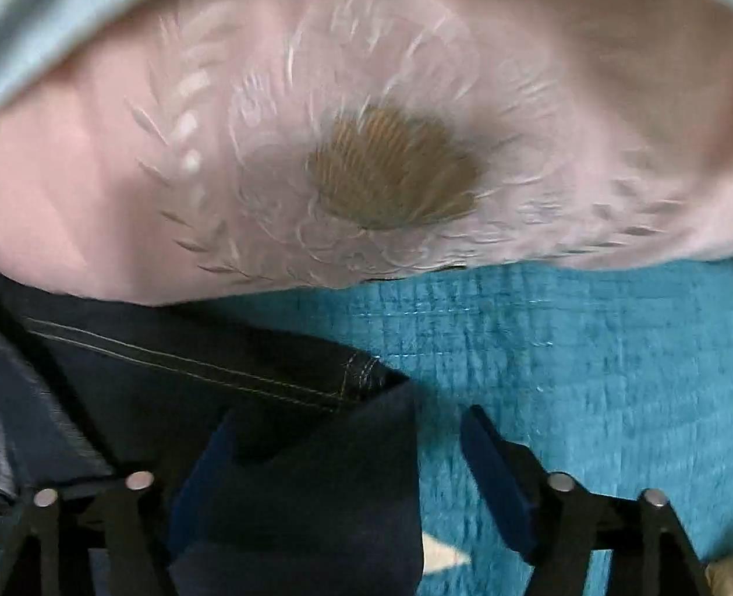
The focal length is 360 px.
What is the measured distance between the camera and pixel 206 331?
14.1 cm

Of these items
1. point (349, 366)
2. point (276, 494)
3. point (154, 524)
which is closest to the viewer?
point (154, 524)

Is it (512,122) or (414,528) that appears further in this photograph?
(414,528)

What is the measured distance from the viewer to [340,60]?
68mm

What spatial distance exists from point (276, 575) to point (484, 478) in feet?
0.275

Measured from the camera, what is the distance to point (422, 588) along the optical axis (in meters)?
0.122

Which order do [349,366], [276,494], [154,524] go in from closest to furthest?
[154,524] < [276,494] < [349,366]

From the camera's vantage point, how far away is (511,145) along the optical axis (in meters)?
0.078

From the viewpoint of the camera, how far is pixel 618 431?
0.447 ft

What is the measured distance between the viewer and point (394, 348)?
15.2 cm

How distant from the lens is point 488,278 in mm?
157

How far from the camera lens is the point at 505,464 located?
0.261ft

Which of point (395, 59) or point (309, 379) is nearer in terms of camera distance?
point (395, 59)

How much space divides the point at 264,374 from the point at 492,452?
0.092m

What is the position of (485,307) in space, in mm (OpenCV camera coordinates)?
(53, 4, 154)

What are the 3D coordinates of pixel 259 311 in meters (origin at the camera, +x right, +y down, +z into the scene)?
(-0.047, 0.006, 0.154)

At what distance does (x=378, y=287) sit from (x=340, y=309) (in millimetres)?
19

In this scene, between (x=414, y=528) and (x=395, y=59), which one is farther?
(x=414, y=528)

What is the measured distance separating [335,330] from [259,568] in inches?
4.02

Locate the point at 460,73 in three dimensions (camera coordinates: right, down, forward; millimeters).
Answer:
(21, -50, 66)

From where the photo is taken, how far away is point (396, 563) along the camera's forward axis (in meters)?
0.117

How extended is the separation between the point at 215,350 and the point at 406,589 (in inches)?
5.24

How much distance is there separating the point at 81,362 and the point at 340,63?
15.3 centimetres
